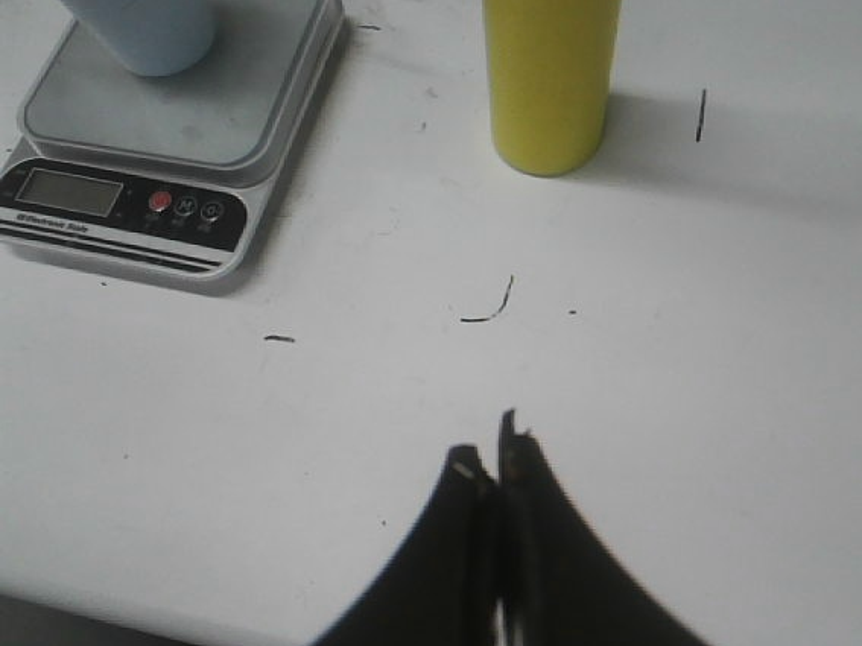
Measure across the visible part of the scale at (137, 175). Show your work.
Real size ≈ 14.9 cm
Edges: (49, 59), (287, 160)
Apparent size = sqrt((287 - 49)^2 + (160 - 59)^2) = 259 px
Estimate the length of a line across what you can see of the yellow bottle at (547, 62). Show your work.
Real size ≈ 5.7 cm
Edges: (488, 62), (610, 62)
Apparent size = 610 - 488 = 122 px
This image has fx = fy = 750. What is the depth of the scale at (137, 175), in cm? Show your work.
Distance from the camera = focal length * real size / apparent size = 750 * 14.9 / 259 = 43.1 cm
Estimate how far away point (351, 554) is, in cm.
33.0
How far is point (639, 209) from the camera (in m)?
0.40
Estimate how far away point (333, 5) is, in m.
0.44
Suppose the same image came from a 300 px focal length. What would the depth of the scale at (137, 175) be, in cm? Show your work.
Distance from the camera = focal length * real size / apparent size = 300 * 14.9 / 259 = 17.3 cm
